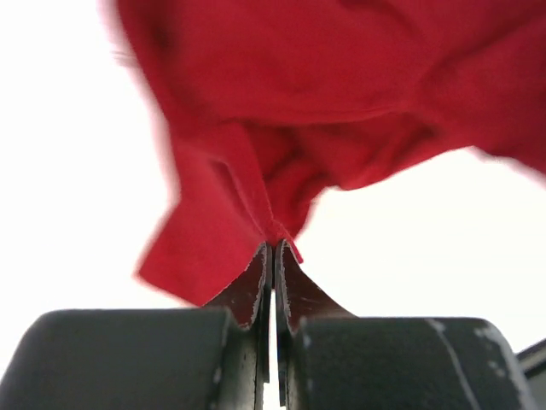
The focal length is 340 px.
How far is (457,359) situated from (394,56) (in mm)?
242

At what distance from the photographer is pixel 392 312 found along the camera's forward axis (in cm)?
31.8

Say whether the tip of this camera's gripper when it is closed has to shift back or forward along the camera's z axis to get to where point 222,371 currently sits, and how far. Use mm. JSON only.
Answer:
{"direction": "back", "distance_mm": 114}

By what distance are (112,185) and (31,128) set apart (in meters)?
0.080

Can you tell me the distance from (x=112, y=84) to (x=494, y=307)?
1.292 ft

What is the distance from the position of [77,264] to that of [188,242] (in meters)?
0.115

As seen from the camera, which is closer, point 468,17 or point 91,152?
point 468,17

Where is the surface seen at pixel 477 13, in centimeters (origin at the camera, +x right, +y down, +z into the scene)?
(13.5, -13.1, 22.5)

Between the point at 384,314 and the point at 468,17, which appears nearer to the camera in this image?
the point at 468,17

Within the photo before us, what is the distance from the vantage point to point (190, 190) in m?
0.284

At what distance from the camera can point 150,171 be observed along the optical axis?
0.289 meters

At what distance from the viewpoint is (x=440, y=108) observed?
0.240 m

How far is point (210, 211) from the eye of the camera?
284 millimetres

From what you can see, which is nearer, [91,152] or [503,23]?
[503,23]

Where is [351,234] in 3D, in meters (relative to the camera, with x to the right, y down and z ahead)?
(0.066, 0.025, 0.298)

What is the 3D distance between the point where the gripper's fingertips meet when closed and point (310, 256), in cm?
16.1

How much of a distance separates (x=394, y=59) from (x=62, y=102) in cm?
26.4

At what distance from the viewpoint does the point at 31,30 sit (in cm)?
26.0

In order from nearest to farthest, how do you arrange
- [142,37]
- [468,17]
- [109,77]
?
[468,17] → [142,37] → [109,77]

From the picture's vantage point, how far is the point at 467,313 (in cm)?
31.6

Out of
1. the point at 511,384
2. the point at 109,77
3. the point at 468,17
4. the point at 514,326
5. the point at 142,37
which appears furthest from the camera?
the point at 514,326

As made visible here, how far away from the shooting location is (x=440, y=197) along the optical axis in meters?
0.285

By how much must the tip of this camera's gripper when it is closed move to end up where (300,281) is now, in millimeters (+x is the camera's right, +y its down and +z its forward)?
(8, 3, -52)

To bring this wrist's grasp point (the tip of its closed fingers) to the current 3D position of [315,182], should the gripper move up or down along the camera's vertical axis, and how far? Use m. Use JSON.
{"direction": "up", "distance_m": 0.038}

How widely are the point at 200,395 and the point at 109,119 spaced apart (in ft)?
0.971

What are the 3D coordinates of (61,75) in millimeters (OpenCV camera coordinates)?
(-176, -106, 269)

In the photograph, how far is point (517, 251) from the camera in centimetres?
29.6
